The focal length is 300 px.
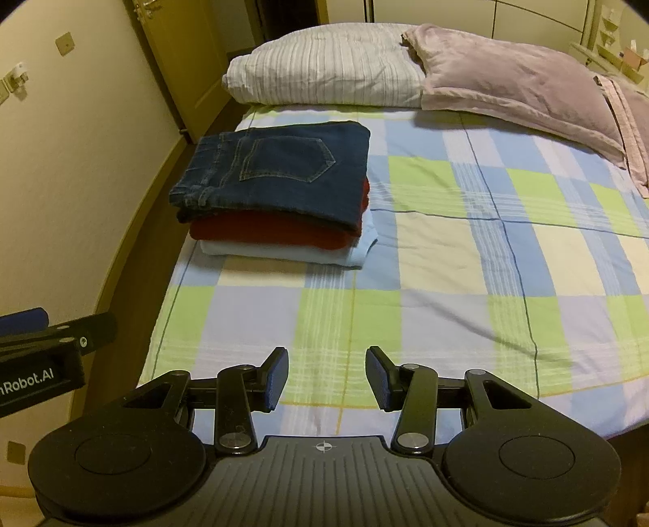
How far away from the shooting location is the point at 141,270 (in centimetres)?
125.7

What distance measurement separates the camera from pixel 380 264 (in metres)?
0.48

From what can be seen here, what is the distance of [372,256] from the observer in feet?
1.61

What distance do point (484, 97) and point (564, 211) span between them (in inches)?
13.54

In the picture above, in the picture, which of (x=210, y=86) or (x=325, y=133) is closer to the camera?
(x=325, y=133)

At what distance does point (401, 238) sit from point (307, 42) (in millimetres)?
706

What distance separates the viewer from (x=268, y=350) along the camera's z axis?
0.42 m

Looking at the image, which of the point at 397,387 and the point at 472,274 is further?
the point at 472,274

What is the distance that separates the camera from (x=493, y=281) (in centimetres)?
44.6

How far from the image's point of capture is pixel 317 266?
0.49 m

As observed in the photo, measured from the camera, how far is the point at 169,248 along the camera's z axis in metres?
1.30

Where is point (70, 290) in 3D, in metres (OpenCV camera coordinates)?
(-1.055, 0.044, 0.962)

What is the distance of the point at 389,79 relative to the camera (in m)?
0.67

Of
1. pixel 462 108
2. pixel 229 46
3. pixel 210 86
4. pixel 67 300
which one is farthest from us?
pixel 229 46

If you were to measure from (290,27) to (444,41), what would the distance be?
267.4 cm

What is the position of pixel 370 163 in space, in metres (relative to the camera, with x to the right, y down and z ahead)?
(0.106, -0.251, 0.623)

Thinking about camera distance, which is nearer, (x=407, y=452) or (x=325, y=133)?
(x=407, y=452)

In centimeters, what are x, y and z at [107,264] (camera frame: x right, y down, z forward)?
(-101.2, -6.9, 119.0)

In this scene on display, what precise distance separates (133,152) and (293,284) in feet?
4.54

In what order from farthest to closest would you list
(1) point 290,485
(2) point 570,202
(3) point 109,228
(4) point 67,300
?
(3) point 109,228, (4) point 67,300, (2) point 570,202, (1) point 290,485

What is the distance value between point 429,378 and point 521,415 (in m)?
0.03

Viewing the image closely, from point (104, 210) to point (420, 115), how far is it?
4.416ft

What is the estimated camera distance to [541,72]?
571mm
